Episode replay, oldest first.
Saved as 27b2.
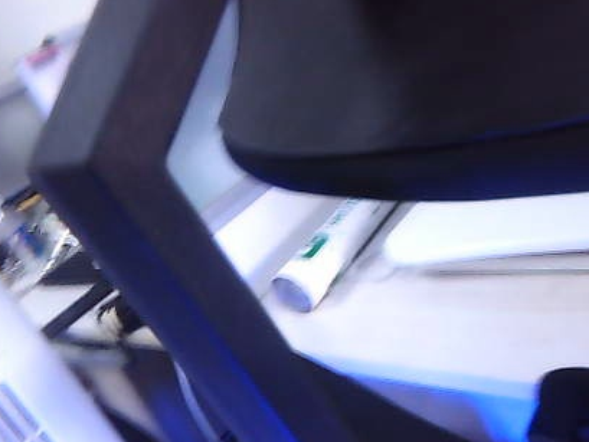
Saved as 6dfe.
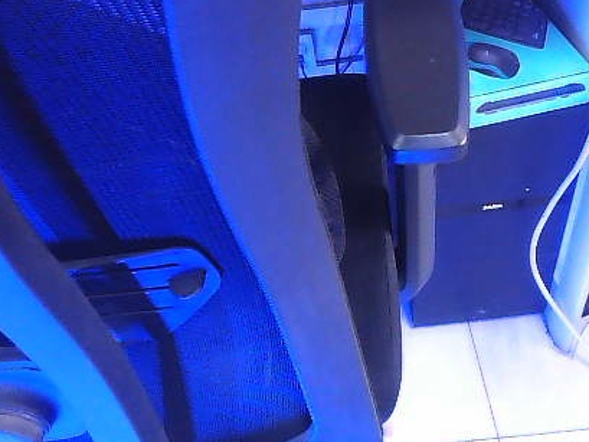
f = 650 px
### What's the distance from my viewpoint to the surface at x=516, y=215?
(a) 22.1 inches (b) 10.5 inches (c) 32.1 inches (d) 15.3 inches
(c)

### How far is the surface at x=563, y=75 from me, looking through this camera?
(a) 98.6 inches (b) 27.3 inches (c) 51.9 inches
(b)

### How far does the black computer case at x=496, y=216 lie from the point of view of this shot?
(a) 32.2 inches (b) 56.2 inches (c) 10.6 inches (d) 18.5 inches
(a)

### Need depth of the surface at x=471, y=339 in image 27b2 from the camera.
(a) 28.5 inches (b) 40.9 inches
(a)

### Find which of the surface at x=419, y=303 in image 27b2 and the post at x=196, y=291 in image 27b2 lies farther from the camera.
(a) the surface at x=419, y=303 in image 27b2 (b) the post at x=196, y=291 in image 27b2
(a)

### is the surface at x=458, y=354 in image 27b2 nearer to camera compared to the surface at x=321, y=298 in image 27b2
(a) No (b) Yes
(b)

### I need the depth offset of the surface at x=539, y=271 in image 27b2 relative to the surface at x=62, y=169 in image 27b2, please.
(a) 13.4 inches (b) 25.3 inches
(b)

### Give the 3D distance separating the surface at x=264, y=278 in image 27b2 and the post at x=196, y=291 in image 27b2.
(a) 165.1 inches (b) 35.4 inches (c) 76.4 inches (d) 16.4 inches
(b)

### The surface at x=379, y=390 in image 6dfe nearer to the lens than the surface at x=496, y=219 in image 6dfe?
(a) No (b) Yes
(b)

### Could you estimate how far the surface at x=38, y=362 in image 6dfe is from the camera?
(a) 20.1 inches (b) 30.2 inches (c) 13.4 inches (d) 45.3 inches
(c)

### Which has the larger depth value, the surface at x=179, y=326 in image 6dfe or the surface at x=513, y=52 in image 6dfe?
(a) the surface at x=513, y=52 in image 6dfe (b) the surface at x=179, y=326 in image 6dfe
(a)

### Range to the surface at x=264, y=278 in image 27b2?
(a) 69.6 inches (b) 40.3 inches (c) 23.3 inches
(b)

